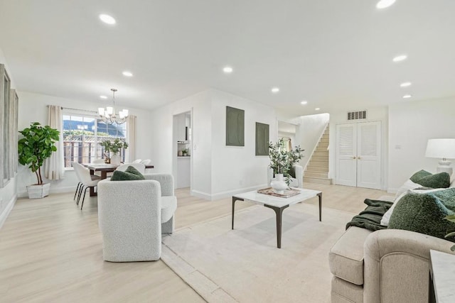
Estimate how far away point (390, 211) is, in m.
1.62
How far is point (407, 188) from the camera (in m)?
2.52
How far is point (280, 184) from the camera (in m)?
2.98
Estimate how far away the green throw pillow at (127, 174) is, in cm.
213.0
